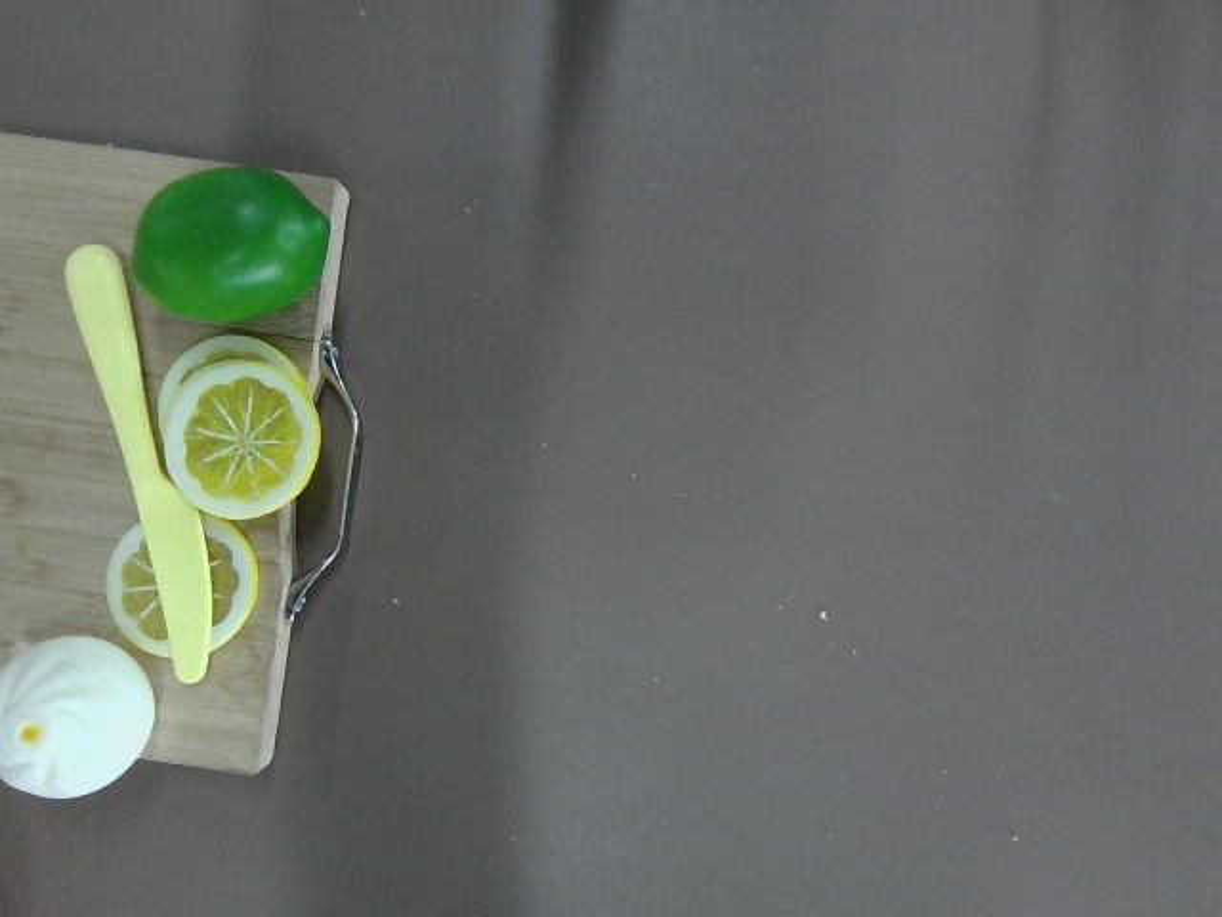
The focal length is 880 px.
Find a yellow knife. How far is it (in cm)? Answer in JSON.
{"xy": [144, 459], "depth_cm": 33.8}
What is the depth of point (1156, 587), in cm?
36.8
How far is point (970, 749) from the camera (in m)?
0.368
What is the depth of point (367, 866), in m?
0.366
